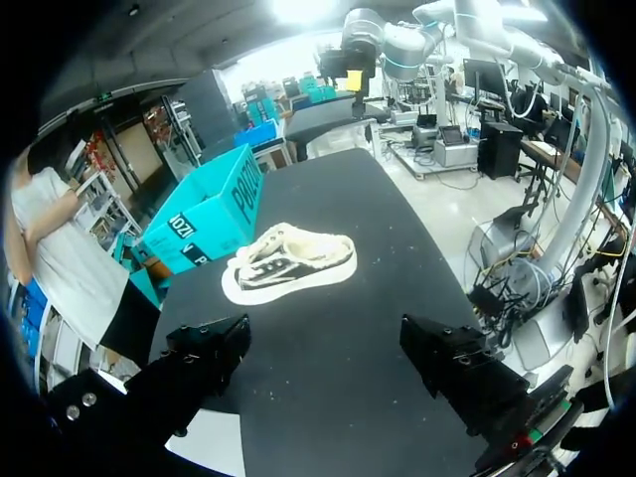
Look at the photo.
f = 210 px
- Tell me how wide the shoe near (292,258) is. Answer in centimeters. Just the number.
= 11.8
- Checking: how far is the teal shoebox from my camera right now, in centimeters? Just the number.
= 40.6
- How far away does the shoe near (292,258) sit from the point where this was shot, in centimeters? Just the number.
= 30.9
